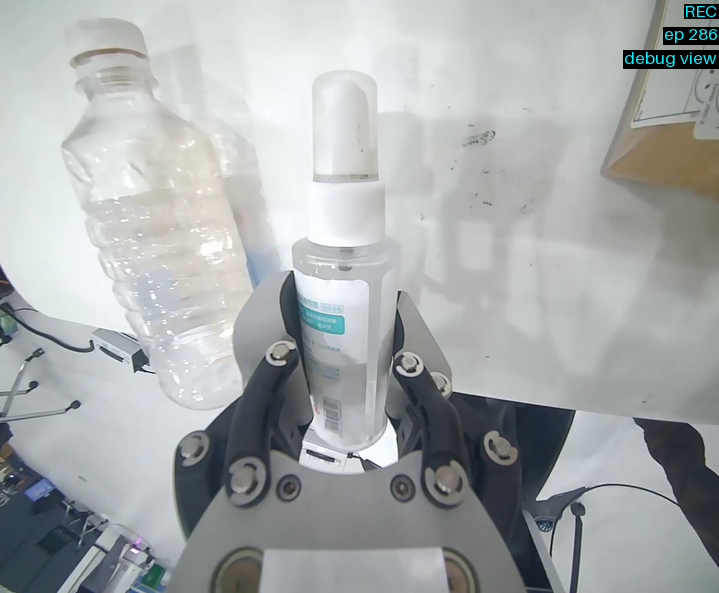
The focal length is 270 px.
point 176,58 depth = 0.121 metres.
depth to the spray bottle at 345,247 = 0.091 metres.
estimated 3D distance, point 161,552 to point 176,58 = 3.951 metres.
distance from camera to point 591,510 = 1.112 metres.
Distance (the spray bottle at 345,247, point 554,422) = 0.658 metres.
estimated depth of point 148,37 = 0.119 metres.
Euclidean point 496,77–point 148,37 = 0.164 metres.
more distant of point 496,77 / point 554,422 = Point 554,422.
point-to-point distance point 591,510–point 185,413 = 2.052 metres.
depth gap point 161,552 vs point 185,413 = 1.028 metres.
